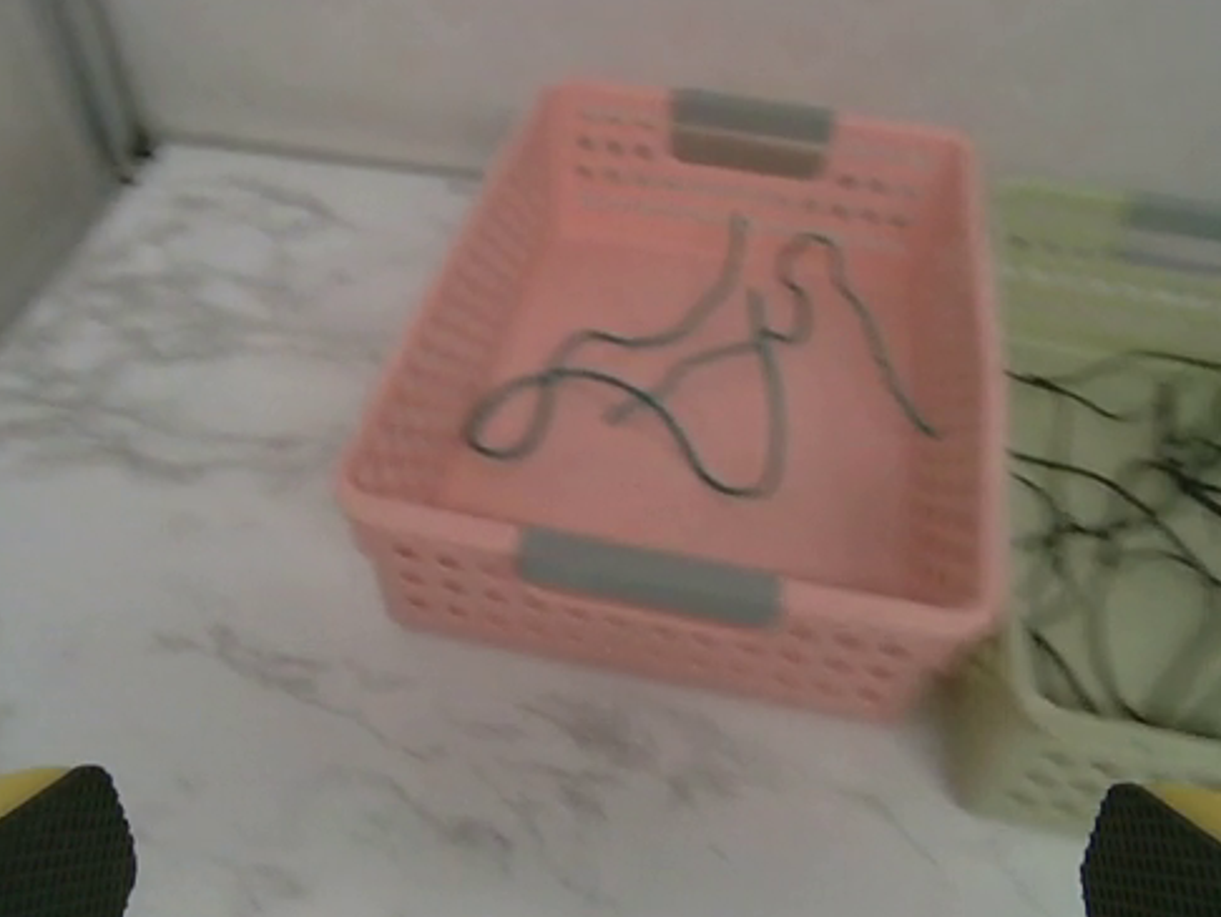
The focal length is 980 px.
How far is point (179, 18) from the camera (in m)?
0.56
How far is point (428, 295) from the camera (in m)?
0.37
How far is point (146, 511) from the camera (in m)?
0.40
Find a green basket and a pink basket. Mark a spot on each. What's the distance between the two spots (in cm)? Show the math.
Green basket: pixel (1056, 767), depth ≈ 29.1 cm
Pink basket: pixel (641, 584), depth ≈ 29.2 cm
Gap in the image plane ≈ 13.5 cm
Depth gap = 29.2 - 29.1 = 0.1 cm
Total distance = √(gap in the image plane² + depth gap²) = √(13.5² + 0.1²) = 13.5 cm
